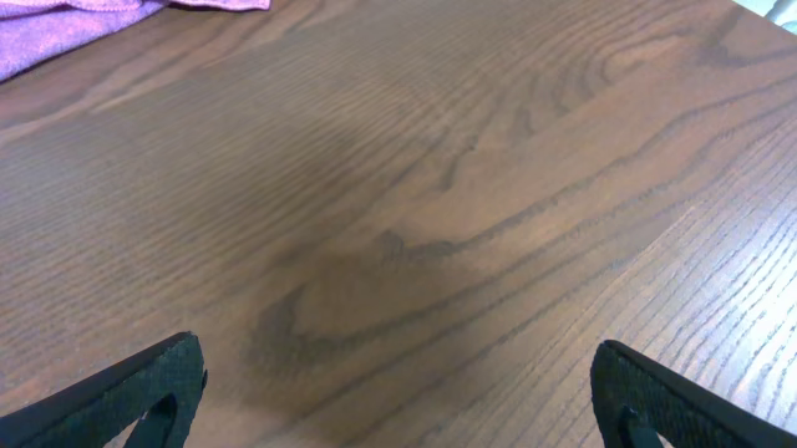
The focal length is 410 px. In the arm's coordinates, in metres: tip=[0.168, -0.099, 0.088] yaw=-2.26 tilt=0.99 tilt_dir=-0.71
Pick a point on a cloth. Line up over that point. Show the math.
Cloth: at (47, 26)
Where the gripper would land: (388, 417)
Offset right in the picture ≈ -0.233 m
Offset up in the picture ≈ 0.233 m
Picture right, in the arm's axes = (cos(yaw), sin(yaw)) = (cos(-2.26), sin(-2.26)) = (-0.636, -0.772)
Picture up, in the arm's axes = (-sin(yaw), cos(yaw)) = (0.772, -0.636)
Move = offset right · picture right + offset up · picture up = -0.233 · (-0.636, -0.772) + 0.233 · (0.772, -0.636) = (0.328, 0.032) m
New position = tip + move = (0.168, -0.099) + (0.328, 0.032) = (0.496, -0.067) m
Length of the move = √(0.328² + 0.032²) = 0.330 m
Lined up before the move (within 0.02 m)? 0.330 ≥ 0.02, so no
